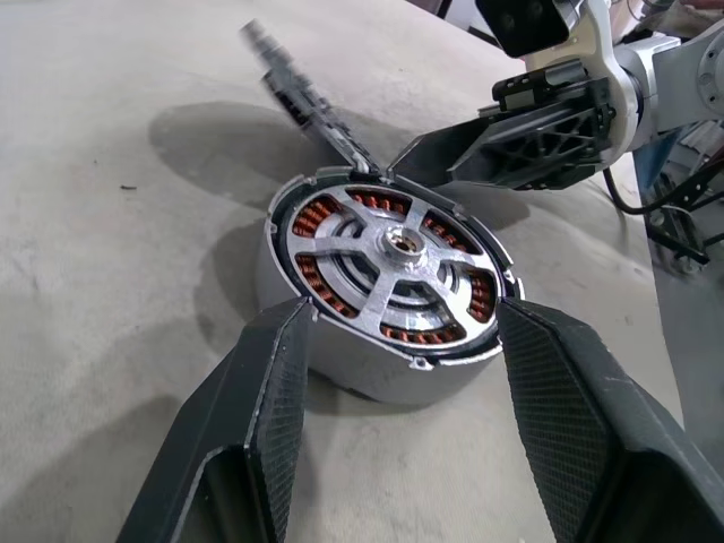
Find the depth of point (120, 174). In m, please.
approx. 0.170 metres
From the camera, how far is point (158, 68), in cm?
approx. 23.4 centimetres
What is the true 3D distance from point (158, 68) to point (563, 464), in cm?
approx. 25.8 centimetres
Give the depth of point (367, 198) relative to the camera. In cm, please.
approx. 17.6 centimetres
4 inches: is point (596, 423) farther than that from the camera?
no
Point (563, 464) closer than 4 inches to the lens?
yes
